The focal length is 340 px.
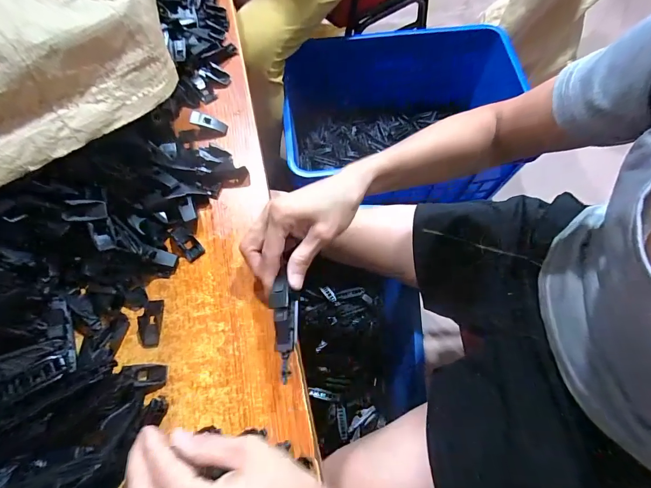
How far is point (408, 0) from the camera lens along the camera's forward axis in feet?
3.091

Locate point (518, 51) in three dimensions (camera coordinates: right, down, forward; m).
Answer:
(0.554, -0.551, 0.978)

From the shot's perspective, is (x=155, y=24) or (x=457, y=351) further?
(x=457, y=351)

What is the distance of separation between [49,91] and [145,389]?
0.837 feet

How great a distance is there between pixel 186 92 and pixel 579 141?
1.403 ft

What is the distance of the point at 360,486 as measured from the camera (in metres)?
0.399

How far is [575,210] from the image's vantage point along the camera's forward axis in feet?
1.444

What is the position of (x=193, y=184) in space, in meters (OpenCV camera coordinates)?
(-0.142, -0.064, 0.367)

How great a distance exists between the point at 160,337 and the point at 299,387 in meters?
0.138

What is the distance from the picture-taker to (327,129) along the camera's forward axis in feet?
3.375

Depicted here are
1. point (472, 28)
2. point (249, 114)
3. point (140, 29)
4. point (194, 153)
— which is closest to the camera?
point (140, 29)

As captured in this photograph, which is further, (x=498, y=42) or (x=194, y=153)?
(x=498, y=42)

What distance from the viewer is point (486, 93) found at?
1039mm

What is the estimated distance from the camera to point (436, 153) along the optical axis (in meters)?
0.345

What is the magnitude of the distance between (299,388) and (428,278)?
296 mm

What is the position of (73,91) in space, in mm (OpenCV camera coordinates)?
(-211, -128, 285)

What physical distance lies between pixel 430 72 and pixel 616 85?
2.748 ft

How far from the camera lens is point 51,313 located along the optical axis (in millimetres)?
302

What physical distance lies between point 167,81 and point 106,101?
7.3 cm

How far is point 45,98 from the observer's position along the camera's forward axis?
0.886 feet

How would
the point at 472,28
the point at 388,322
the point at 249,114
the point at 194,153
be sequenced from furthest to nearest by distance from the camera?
the point at 472,28
the point at 388,322
the point at 249,114
the point at 194,153

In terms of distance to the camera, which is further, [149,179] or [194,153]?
[194,153]

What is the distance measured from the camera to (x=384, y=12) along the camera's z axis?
91.3 centimetres
